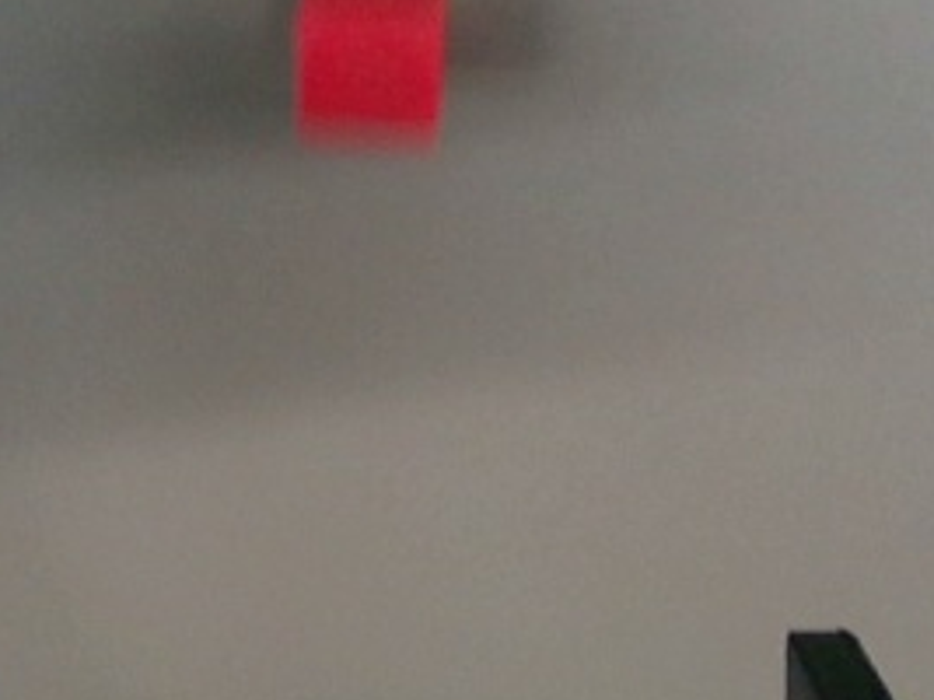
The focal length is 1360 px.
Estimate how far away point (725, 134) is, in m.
0.373
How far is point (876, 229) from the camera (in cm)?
38.6
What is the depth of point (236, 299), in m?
0.404
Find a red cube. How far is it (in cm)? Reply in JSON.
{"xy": [372, 47], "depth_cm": 32.4}
